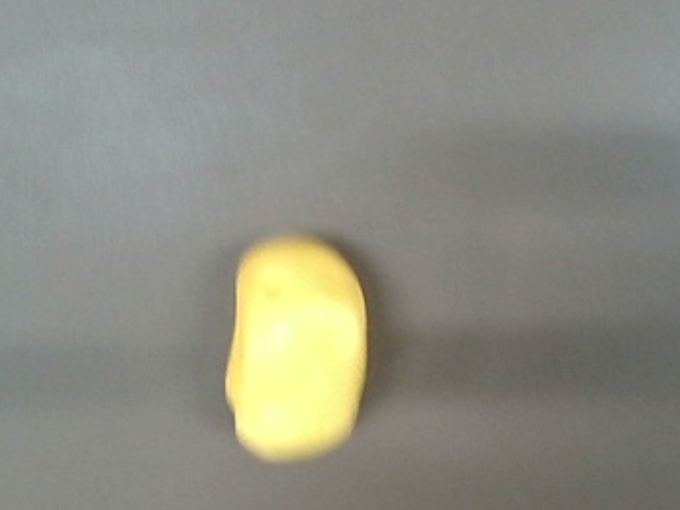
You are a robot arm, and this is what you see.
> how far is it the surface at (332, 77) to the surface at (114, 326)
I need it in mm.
147 millimeters
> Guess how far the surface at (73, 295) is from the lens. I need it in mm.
349 millimeters
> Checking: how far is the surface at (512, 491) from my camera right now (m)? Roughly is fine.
0.35 meters
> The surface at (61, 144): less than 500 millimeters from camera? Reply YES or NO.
YES
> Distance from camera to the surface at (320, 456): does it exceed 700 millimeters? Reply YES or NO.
NO
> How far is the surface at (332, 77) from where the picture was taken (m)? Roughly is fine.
0.33 meters
